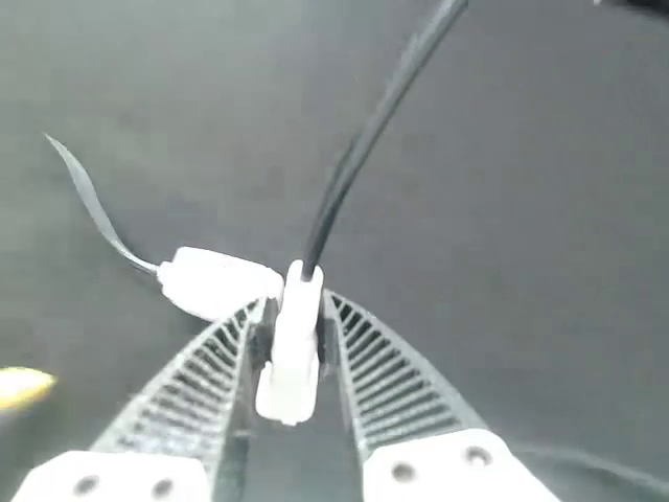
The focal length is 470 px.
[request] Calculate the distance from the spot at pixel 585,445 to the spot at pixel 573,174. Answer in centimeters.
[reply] 14.8
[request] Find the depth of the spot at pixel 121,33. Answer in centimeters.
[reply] 36.3
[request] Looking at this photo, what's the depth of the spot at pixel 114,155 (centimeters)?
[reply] 30.4
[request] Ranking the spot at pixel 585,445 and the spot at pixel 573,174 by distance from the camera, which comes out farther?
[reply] spot at pixel 573,174
